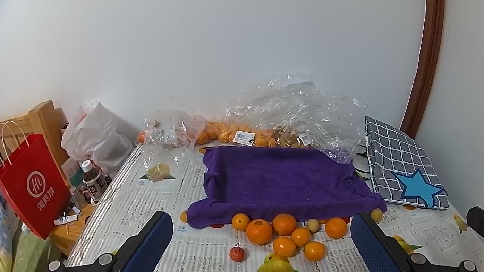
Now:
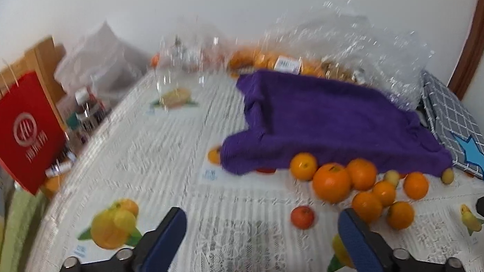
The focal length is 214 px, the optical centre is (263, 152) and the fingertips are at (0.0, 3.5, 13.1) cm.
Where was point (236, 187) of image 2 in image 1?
[198, 236]
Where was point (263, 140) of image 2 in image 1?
[212, 207]
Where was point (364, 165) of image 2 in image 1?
[284, 218]
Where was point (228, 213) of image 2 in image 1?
[192, 252]
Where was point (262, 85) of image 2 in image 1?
[219, 161]
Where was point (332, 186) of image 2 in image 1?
[257, 234]
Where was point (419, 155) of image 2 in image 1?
[345, 202]
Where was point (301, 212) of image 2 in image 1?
[234, 251]
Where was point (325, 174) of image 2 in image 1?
[253, 226]
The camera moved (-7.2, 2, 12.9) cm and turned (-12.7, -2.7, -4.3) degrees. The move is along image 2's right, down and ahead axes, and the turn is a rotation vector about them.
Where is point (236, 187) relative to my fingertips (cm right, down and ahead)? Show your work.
Match in image 1: (198, 236)
Lens distortion: too large to triangulate
Depth by eye ≈ 22.5 cm
Right of the camera = (x − centre x) × depth / focal length = (236 − 263) × 22.5 / 214 = -2.8 cm
Down from the camera = (y − centre y) × depth / focal length = (187 − 152) × 22.5 / 214 = 3.7 cm
From the fingertips = (right, down, depth) − fingertips = (-2.8, 3.7, 22.5) − (0.0, 3.5, 13.1) = (-2.8, 0.2, 9.4) cm
If I closed now, would that point be between the fingertips? no
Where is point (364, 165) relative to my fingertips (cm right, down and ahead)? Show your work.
Match in image 1: (284, 218)
Lens distortion: too large to triangulate
Depth by eye ≈ 23.3 cm
Right of the camera ≈ 12.0 cm
Down from the camera ≈ 1.5 cm
From the fingertips = (right, down, depth) − fingertips = (12.0, 1.5, 23.3) − (0.0, 3.5, 13.1) = (12.0, -2.0, 10.2) cm
If I closed now, would that point be between the fingertips? no
